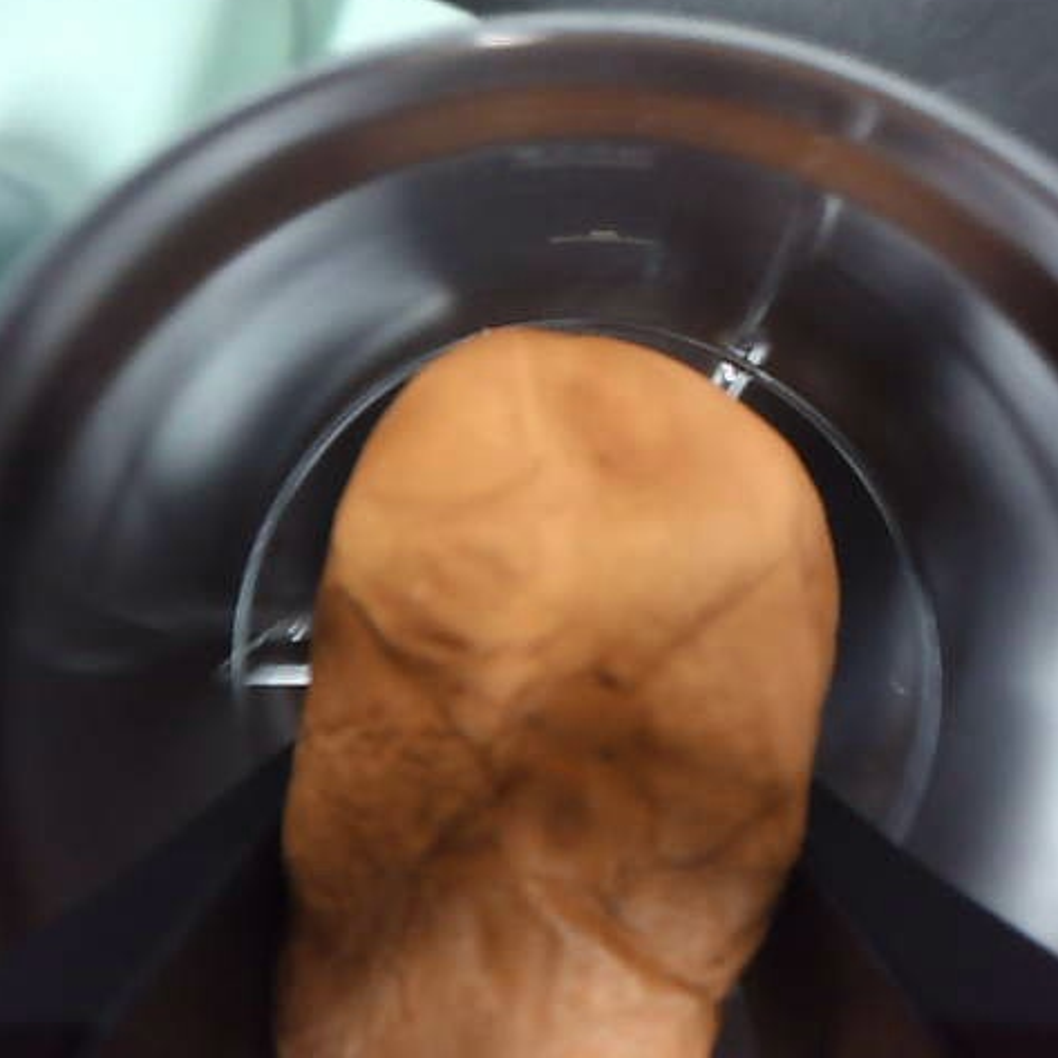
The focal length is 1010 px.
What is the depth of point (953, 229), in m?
0.14
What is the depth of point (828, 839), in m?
0.09
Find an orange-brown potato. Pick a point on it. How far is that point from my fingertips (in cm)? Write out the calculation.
Where the fingertips would meet: at (518, 760), depth ≈ 12.3 cm
Orange-brown potato: at (578, 600), depth ≈ 8.0 cm
Forward = object depth - fingertip depth = 8.0 - 12.3 = -4.3 cm
Right of the fingertips ≈ 0.4 cm
Down from the fingertips ≈ -2.3 cm
Straight-line distance = √(forward² + right² + down²) = √((-4.3)² + 0.4² + (-2.3)²) = 4.9 cm
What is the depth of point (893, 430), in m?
0.17
